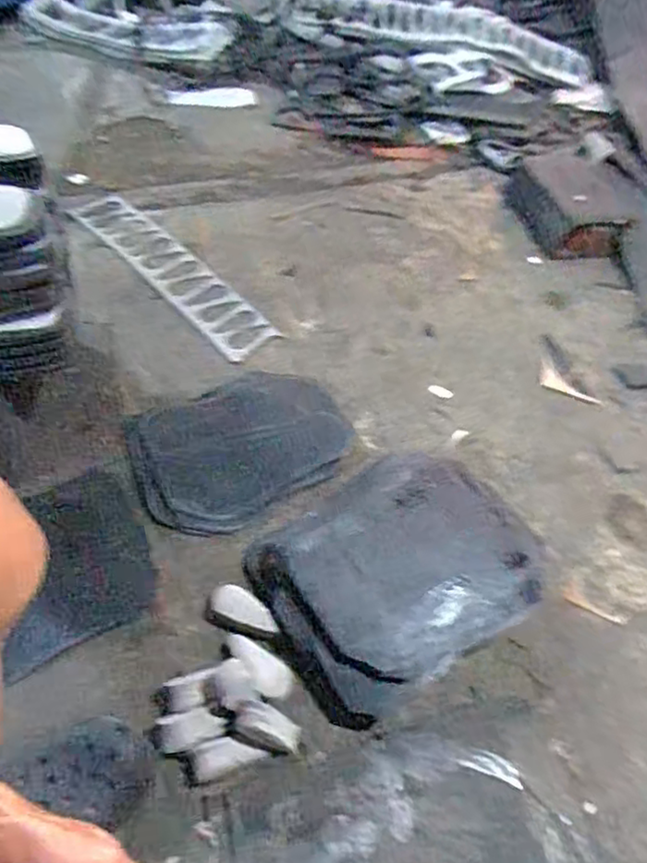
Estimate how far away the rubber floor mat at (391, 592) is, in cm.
75.4
